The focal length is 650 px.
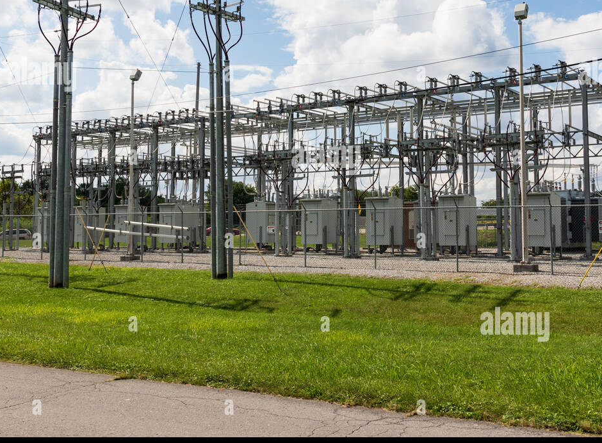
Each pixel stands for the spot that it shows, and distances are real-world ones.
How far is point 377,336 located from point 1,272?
57.2 feet

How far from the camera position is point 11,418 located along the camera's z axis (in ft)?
21.4

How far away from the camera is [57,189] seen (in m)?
18.1

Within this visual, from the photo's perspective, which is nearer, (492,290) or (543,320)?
(543,320)

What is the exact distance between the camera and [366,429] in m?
6.10

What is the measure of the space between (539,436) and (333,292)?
11.1m

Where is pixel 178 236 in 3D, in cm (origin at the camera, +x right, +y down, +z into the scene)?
(-581, 71, 3102)

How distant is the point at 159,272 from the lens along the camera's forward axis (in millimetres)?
21895

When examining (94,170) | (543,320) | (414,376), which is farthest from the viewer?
(94,170)

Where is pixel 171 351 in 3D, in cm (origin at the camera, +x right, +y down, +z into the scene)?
(-188, 188, 962)

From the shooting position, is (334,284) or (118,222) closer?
(334,284)

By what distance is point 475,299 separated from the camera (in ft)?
49.0

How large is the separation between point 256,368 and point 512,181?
54.0 feet

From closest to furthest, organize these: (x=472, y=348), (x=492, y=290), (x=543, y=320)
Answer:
(x=472, y=348), (x=543, y=320), (x=492, y=290)

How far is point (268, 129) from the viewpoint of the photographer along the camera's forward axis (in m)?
34.9

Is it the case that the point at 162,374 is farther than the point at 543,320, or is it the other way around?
the point at 543,320

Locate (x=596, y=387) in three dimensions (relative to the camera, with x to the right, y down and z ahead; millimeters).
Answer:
(3194, 1791, 6968)

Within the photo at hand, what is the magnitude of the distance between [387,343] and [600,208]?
19776mm

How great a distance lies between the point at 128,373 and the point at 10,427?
2474 millimetres

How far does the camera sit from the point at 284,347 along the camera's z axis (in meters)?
9.71

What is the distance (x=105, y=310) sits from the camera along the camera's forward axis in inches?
586

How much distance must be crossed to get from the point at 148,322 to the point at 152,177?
2296 cm

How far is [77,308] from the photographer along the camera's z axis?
15369 mm
